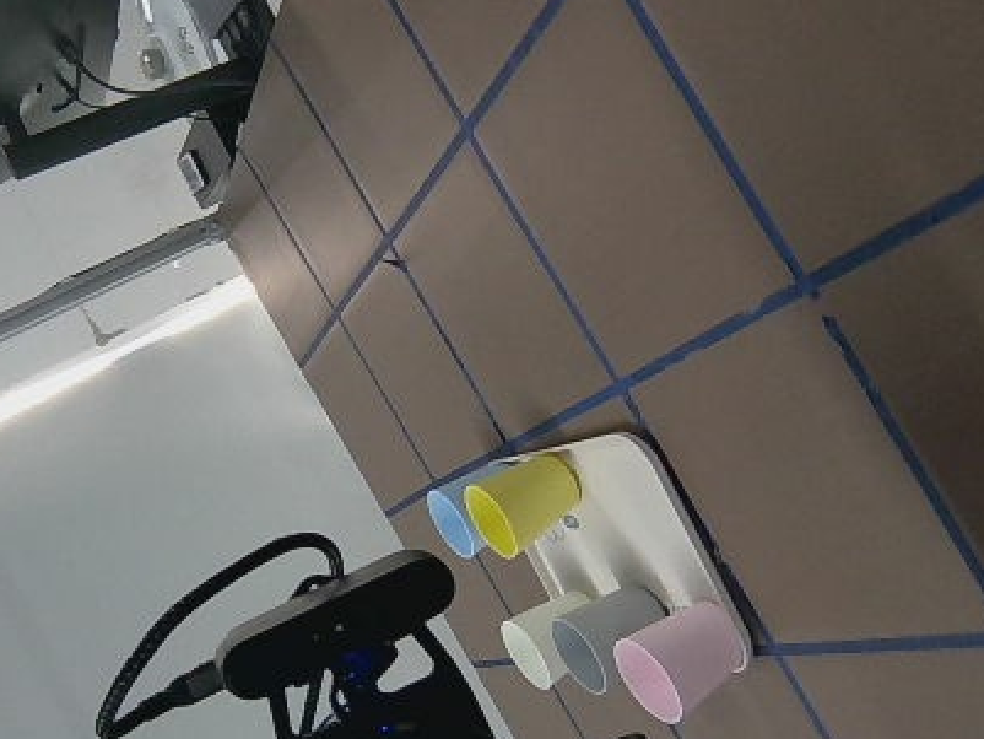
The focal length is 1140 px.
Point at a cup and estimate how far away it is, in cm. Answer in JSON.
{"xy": [518, 502], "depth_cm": 102.1}
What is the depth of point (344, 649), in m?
0.391
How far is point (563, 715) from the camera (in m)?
1.354
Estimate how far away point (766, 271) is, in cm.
69.0
